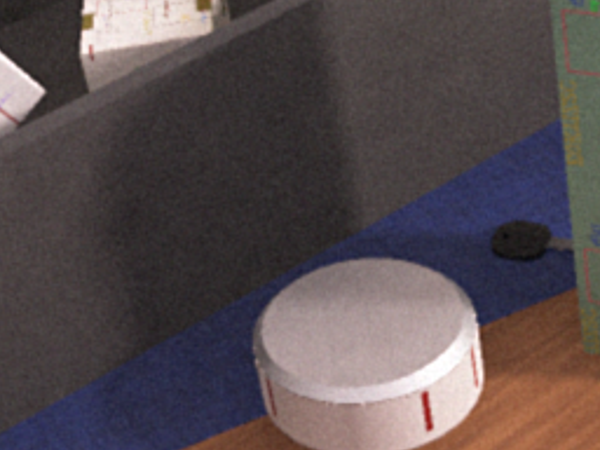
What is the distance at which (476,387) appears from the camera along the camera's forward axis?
759 mm

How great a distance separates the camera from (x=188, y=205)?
799mm

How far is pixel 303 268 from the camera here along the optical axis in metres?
0.849

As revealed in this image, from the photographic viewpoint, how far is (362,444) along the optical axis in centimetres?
74.0

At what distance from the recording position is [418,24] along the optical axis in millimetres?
834
